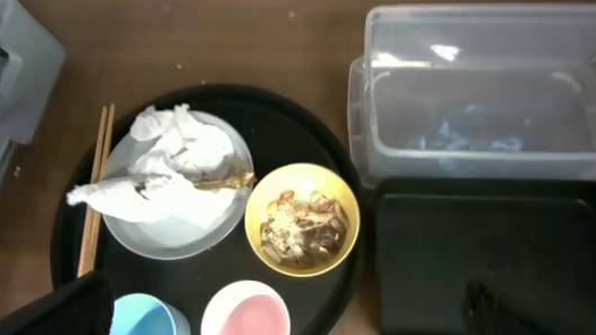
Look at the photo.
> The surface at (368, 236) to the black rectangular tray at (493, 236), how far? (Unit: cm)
approx 14.2 centimeters
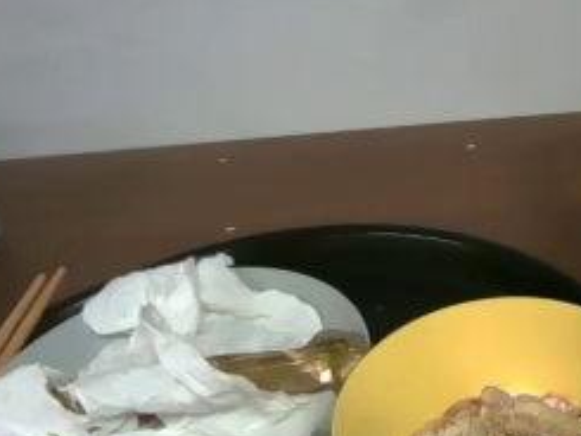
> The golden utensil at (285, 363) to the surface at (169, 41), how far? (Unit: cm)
approx 38.9 centimeters
